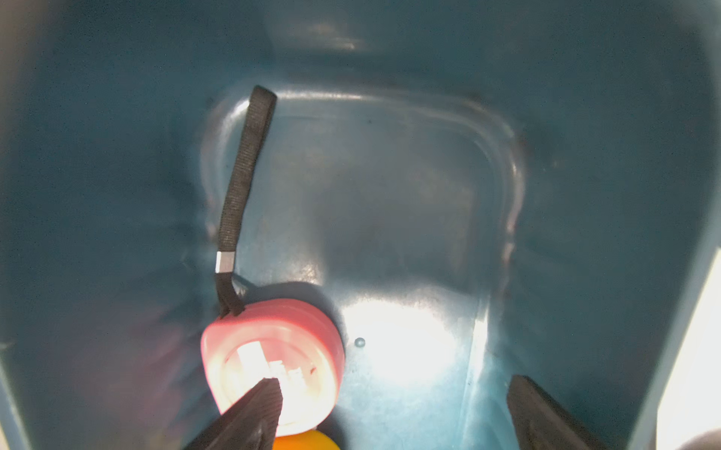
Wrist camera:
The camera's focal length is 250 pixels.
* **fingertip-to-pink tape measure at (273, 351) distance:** 6.0 centimetres
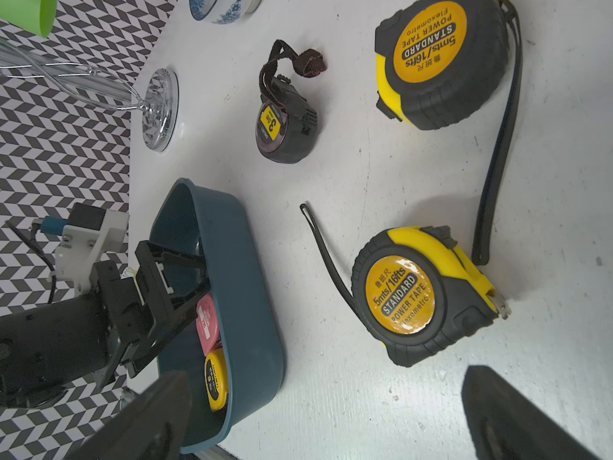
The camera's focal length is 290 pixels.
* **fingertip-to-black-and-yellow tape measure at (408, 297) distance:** 7.5 centimetres
